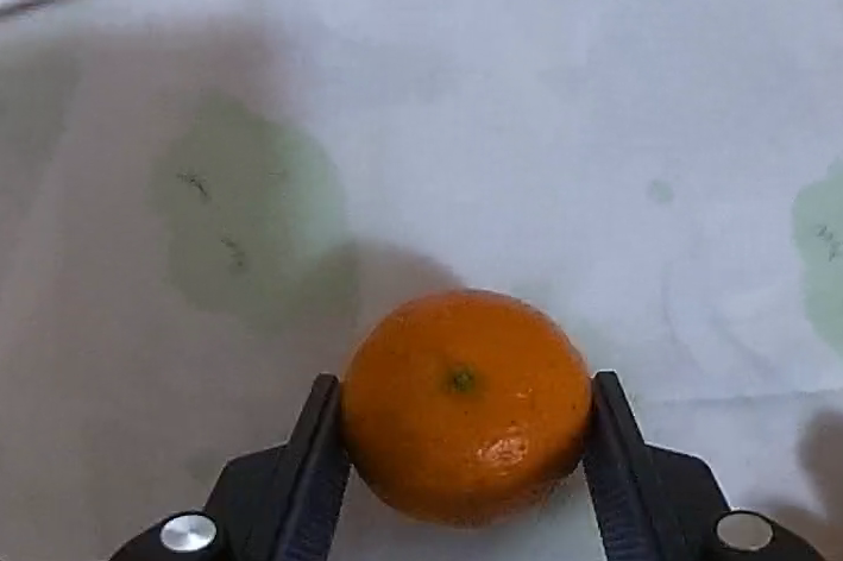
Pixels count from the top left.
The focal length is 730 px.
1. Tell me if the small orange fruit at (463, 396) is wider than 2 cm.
Yes.
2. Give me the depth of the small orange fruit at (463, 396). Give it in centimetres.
10.8
